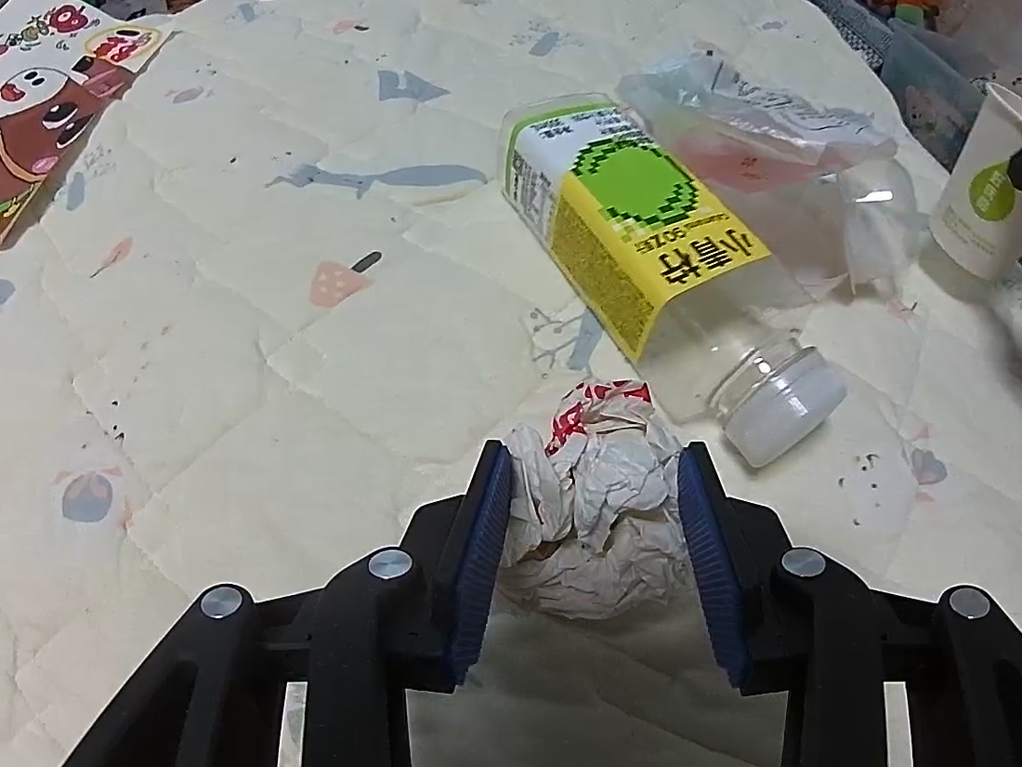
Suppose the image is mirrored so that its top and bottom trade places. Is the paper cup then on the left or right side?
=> right
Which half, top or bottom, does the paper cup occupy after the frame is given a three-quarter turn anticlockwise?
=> bottom
